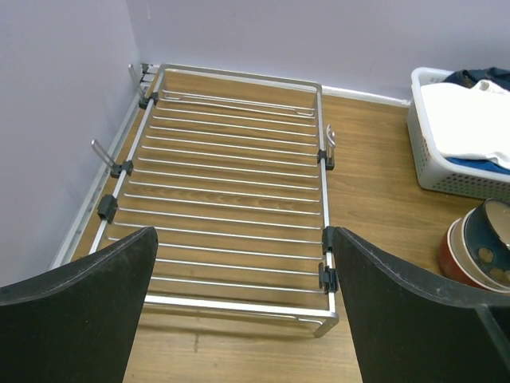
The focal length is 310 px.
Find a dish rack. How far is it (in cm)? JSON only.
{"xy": [225, 165], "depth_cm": 56.1}
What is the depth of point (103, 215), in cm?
39.3
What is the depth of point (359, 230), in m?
0.514
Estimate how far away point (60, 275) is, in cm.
8.9
